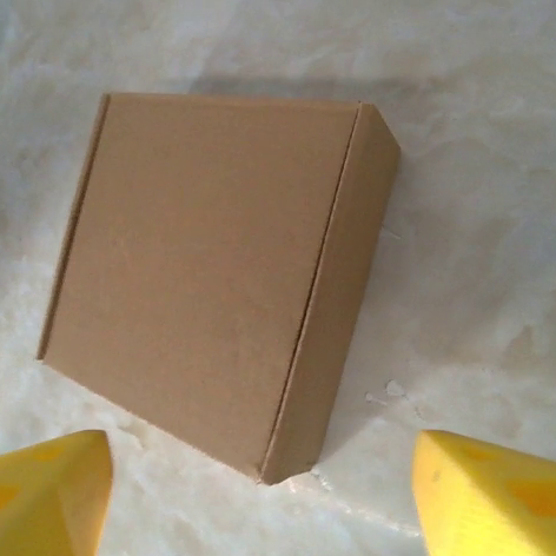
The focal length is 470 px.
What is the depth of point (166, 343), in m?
0.208
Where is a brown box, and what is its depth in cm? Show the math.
Position in the image: (226, 217)
Endpoints: (170, 431), (258, 100)
Size in the image = sqrt((258 - 170)**2 + (431 - 100)**2) = 342 px
Real size ~ 14.8 cm
Depth = focal length * real size / size in the image = 470 * 14.8 / 342 = 20.3 cm
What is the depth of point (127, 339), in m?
0.220
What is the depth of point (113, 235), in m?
0.233
